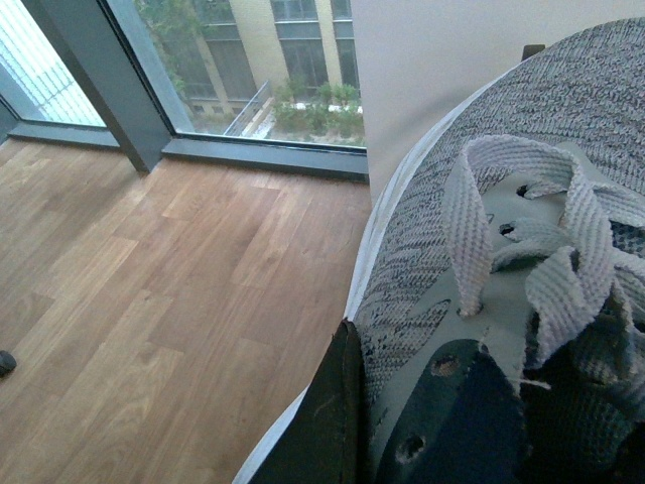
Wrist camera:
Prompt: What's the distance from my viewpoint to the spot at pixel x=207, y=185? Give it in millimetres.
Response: 1304 mm

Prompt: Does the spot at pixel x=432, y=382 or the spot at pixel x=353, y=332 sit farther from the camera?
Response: the spot at pixel x=353, y=332

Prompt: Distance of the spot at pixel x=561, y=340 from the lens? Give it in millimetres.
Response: 66 mm

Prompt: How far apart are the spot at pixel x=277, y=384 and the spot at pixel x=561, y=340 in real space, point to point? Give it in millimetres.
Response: 794 mm

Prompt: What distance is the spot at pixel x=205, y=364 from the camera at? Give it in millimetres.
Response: 865 mm

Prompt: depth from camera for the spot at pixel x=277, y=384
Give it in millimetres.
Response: 806 mm

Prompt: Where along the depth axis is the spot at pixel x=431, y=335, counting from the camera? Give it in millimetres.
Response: 77 mm

